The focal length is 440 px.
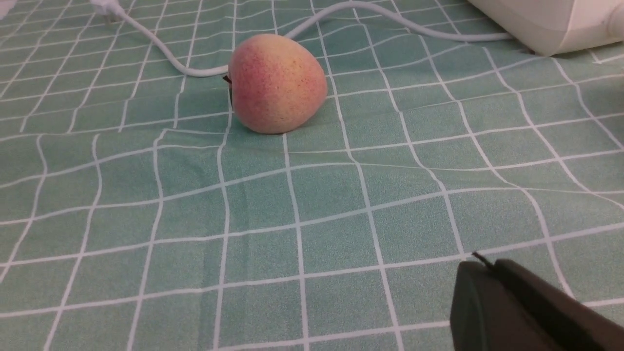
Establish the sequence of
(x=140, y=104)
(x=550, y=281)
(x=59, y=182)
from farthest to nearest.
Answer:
1. (x=140, y=104)
2. (x=59, y=182)
3. (x=550, y=281)

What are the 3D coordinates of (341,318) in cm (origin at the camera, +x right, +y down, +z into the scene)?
(1.4, 7.2, 23.2)

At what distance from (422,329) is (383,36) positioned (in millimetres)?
322

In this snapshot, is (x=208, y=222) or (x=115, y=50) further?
(x=115, y=50)

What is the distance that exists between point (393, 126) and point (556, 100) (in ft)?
0.43

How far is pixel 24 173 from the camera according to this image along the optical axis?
34.3 cm

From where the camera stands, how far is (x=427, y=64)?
1.344 ft

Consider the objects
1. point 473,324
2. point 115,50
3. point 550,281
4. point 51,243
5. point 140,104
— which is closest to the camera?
point 473,324

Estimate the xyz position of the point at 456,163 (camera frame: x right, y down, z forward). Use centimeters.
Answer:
(10.0, -1.2, 31.1)

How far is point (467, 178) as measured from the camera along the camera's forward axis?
0.950ft

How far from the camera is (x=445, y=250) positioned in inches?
9.95

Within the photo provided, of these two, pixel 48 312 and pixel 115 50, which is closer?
pixel 48 312

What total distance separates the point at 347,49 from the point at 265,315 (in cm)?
29.8

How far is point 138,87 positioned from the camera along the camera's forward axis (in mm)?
427

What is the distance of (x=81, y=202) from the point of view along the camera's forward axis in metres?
0.32

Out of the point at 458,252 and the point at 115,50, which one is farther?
the point at 115,50

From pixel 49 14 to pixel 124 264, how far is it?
467 millimetres

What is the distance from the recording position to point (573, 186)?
285mm

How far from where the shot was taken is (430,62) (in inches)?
16.15

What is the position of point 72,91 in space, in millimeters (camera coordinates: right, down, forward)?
(-236, -88, 432)

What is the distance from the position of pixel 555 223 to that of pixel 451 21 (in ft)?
0.97

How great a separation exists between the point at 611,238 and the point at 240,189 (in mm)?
223

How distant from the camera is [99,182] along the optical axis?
0.33 meters
